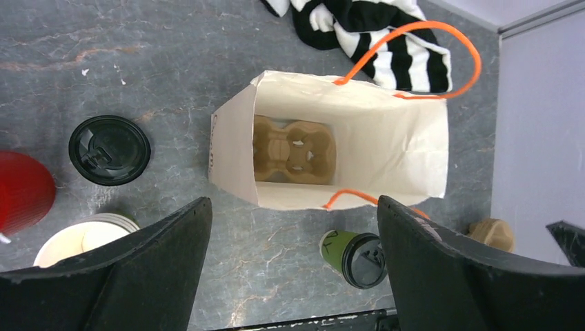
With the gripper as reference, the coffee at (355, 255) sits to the right.
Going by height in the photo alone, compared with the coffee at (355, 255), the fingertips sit higher.
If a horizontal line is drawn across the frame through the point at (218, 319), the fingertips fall above it.
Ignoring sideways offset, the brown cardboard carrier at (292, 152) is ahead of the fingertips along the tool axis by 28 cm.
